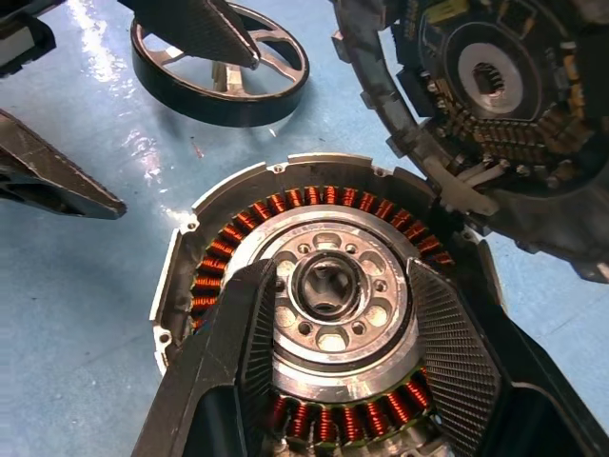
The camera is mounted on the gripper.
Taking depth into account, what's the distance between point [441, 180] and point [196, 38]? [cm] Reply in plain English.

Measured in 3D, the distance from point [441, 180] to point [196, 38] is 9.8 centimetres.

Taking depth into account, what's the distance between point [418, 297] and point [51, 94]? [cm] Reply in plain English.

Measured in 3D, the distance from point [418, 297] to point [51, 94] is 21.8 centimetres.

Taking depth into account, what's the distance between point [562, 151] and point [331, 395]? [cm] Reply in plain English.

Measured in 3D, the distance from point [562, 151] to point [331, 395] is 7.2 centimetres.

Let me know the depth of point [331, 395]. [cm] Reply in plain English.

Seen from the camera, point [331, 395] lies at a depth of 9.1 centimetres.

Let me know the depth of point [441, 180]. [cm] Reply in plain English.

The range from the camera to point [441, 180] is 10.9 centimetres.

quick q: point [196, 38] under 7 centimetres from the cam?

no

